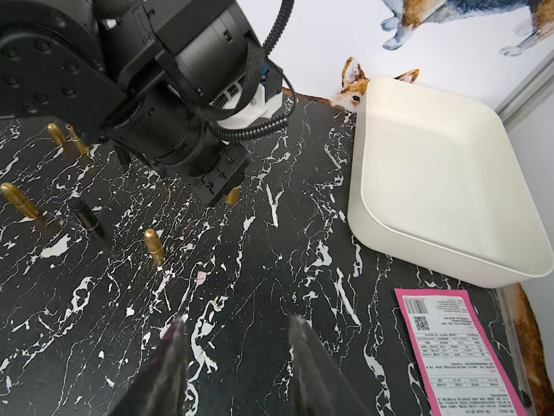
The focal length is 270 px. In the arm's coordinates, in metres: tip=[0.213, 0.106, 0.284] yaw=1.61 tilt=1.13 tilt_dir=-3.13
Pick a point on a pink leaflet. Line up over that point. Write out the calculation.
Pink leaflet: at (456, 352)
Going straight down, the gripper lands at: (229, 382)
Error right in the picture ≈ 0.293 m
Error up in the picture ≈ 0.032 m
Picture right, in the arm's axes = (cos(yaw), sin(yaw)) = (cos(1.61), sin(1.61)) = (-0.039, 0.999)
Picture up, in the arm's axes = (-sin(yaw), cos(yaw)) = (-0.999, -0.039)
Move = error right × picture right + error up × picture up = 0.293 × (-0.039, 0.999) + 0.032 × (-0.999, -0.039) = (-0.043, 0.291) m
Goal = tip + move = (0.213, 0.106) + (-0.043, 0.291) = (0.170, 0.397) m
Length of the move = √((-0.043)² + 0.291²) = 0.294 m
Already lined up (within 0.02 m)? 0.294 ≥ 0.02, so no
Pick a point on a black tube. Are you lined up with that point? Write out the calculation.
Black tube: at (85, 219)
Going straight down, the gripper lands at: (229, 382)
Error right in the picture ≈ -0.201 m
Error up in the picture ≈ 0.164 m
Picture right, in the arm's axes = (cos(yaw), sin(yaw)) = (cos(1.61), sin(1.61)) = (-0.039, 0.999)
Picture up, in the arm's axes = (-sin(yaw), cos(yaw)) = (-0.999, -0.039)
Move = error right × picture right + error up × picture up = -0.201 × (-0.039, 0.999) + 0.164 × (-0.999, -0.039) = (-0.156, -0.207) m
Goal = tip + move = (0.213, 0.106) + (-0.156, -0.207) = (0.057, -0.101) m
Length of the move = √((-0.156)² + (-0.207)²) = 0.259 m
Lined up (within 0.02 m)? 0.259 ≥ 0.02, so no
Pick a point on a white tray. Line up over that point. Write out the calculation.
White tray: at (448, 256)
Going straight down, the gripper lands at: (229, 382)
Error right in the picture ≈ 0.289 m
Error up in the picture ≈ 0.128 m
Picture right, in the arm's axes = (cos(yaw), sin(yaw)) = (cos(1.61), sin(1.61)) = (-0.039, 0.999)
Picture up, in the arm's axes = (-sin(yaw), cos(yaw)) = (-0.999, -0.039)
Move = error right × picture right + error up × picture up = 0.289 × (-0.039, 0.999) + 0.128 × (-0.999, -0.039) = (-0.139, 0.284) m
Goal = tip + move = (0.213, 0.106) + (-0.139, 0.284) = (0.074, 0.390) m
Length of the move = √((-0.139)² + 0.284²) = 0.316 m
Already lined up (within 0.02 m)? 0.316 ≥ 0.02, so no
